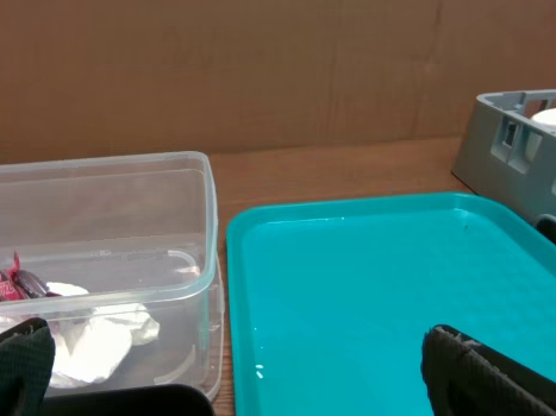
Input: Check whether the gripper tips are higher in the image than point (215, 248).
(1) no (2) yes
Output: (1)
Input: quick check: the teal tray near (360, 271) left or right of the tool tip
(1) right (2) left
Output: (1)
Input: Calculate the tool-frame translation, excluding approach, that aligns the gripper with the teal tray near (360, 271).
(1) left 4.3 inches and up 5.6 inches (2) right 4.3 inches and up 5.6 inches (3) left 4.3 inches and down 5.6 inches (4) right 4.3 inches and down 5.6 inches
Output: (4)
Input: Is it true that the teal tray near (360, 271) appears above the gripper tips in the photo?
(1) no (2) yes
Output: (2)
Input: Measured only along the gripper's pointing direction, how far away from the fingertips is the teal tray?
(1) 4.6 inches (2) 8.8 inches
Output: (2)
